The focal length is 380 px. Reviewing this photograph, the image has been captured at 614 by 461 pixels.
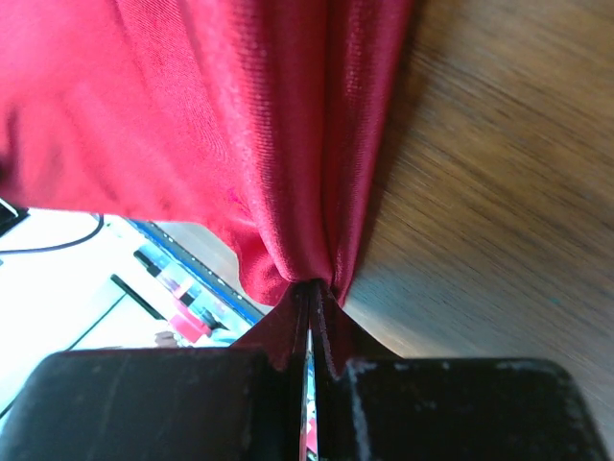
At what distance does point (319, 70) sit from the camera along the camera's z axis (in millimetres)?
61

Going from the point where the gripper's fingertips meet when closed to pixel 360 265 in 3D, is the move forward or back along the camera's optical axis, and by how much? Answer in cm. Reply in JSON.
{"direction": "back", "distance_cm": 3.5}

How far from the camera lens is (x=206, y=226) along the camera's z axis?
6.47 inches

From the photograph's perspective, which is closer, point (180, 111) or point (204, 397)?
point (204, 397)

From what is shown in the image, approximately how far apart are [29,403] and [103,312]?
2.802m

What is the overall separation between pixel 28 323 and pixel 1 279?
32.0cm

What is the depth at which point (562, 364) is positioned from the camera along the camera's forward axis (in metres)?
0.082

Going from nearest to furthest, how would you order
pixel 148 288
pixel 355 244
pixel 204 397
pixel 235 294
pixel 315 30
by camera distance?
pixel 204 397 → pixel 315 30 → pixel 355 244 → pixel 235 294 → pixel 148 288

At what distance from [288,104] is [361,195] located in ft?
0.082

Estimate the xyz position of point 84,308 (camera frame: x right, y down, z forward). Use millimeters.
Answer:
(-1451, 456, 2360)

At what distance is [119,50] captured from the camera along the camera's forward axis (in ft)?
0.328

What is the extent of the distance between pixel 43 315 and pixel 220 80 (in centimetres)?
274.0

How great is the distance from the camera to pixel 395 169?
0.227 ft

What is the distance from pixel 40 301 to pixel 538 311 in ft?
8.892

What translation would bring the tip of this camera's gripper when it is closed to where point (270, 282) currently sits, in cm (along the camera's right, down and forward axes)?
(-1.6, 0.0, 0.0)

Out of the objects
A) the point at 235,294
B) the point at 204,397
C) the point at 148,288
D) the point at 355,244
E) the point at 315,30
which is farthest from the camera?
the point at 148,288

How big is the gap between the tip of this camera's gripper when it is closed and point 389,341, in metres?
0.041

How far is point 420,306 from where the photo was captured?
0.354 ft

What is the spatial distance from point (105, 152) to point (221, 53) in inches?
4.73

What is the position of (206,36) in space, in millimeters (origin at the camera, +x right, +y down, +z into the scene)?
(-18, -32, 61)

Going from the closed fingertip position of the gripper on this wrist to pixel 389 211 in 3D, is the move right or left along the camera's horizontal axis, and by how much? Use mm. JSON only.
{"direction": "right", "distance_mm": 17}

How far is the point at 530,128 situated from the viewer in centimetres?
4.6

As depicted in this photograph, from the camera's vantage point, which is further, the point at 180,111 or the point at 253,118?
the point at 180,111

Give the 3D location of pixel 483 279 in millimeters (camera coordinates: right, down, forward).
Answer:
(35, 9, 77)

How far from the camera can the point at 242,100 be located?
66 mm

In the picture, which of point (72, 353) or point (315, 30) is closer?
point (72, 353)

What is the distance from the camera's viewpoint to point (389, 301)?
0.120m
